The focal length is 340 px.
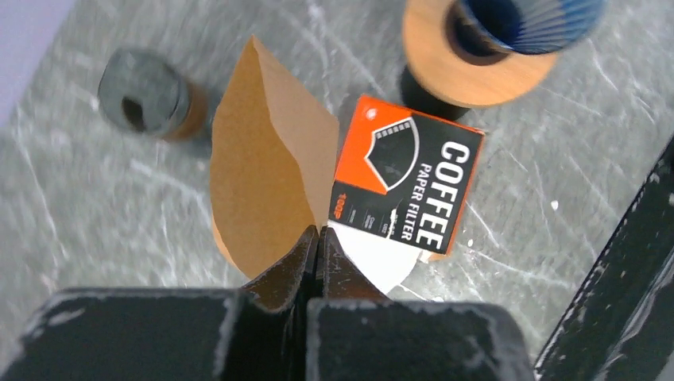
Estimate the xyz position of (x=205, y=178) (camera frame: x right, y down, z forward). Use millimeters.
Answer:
(-159, -18, 416)

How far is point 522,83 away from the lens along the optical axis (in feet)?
0.847

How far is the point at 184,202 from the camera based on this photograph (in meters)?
0.417

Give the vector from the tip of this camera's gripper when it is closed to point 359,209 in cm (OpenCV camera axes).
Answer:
(3.0, 0.0, 20.0)

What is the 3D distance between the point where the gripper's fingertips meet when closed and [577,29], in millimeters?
201

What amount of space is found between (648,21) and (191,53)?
1.770 ft

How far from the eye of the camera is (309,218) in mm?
152

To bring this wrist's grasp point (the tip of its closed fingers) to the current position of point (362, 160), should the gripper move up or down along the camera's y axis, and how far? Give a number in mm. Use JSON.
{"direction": "up", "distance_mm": 50}

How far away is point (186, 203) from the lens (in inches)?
16.42

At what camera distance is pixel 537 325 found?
0.394 m

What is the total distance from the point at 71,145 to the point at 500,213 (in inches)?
20.88

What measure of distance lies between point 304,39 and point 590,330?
0.478 metres

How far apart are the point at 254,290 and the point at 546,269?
0.416 metres

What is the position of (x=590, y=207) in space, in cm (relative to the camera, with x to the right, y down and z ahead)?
(29.4, 1.7, 39.3)

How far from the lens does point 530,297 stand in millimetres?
395

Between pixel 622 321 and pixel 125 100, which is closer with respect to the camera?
pixel 125 100

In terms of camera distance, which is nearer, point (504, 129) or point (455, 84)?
point (455, 84)

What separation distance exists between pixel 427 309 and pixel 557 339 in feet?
1.521

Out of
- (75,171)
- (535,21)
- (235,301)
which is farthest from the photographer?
(75,171)

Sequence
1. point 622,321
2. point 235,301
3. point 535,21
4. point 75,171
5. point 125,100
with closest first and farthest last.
point 235,301, point 535,21, point 125,100, point 622,321, point 75,171

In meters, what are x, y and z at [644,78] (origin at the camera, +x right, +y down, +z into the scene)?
(0.357, -0.132, 0.392)

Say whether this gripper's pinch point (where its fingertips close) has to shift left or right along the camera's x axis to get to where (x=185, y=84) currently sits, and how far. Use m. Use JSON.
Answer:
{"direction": "left", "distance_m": 0.130}

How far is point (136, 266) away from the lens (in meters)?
0.419

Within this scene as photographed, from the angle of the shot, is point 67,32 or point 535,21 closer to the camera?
point 535,21

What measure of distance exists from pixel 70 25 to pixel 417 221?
0.490 metres

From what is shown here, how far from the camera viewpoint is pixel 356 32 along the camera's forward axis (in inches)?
16.15

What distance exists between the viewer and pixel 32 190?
0.428 meters
